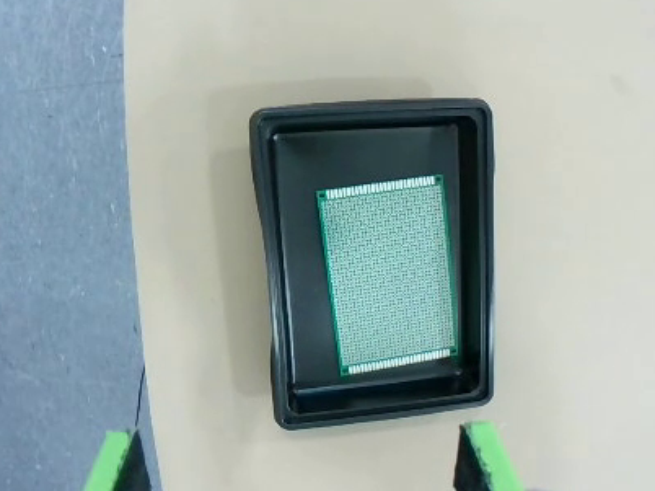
Q: Is the shallow black plastic tray at <370, 118> found to the left or right of the beige worktop at <628, 103> in this wrist-cam image?
A: Left
Q: In this gripper camera view, is the shallow black plastic tray at <370, 118> narrow enough to fit between fingers that open to 80 millimetres? True or false?
A: False
